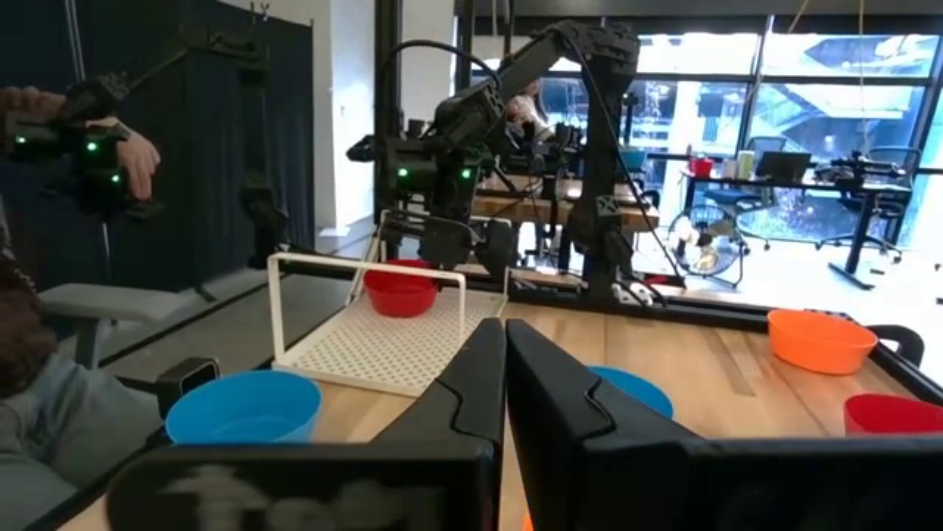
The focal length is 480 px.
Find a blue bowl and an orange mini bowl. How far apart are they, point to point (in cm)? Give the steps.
Blue bowl: at (254, 407), depth ≈ 44.4 cm
Orange mini bowl: at (819, 341), depth ≈ 59.1 cm
Gap in the image plane ≈ 63.7 cm
Depth gap = 59.1 - 44.4 = 14.7 cm
Straight-line distance = √(gap in the image plane² + depth gap²) = √(63.7² + 14.7²) = 65.4 cm
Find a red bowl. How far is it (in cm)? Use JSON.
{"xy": [401, 294], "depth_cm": 70.8}
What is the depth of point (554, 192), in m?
1.86
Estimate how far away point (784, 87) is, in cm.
417.6
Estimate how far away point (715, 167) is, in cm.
426.4
